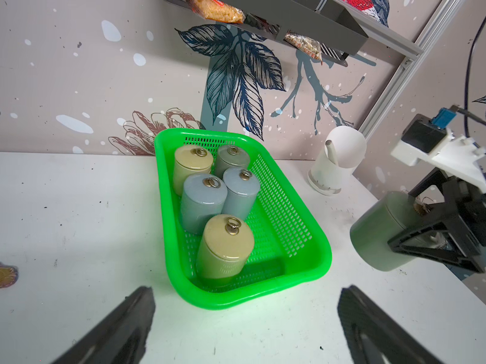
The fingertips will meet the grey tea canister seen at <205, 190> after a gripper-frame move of 7.3cm left, 9.2cm down and 24.9cm forward.
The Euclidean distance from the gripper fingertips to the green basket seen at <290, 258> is 33.1cm.
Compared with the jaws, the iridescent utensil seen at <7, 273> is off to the left.
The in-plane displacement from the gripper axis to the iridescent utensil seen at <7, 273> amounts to 31.3cm left and 13.6cm down.
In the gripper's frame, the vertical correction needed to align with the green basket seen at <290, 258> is 22.5cm down.
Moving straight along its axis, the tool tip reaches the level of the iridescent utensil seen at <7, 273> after 12.2cm.
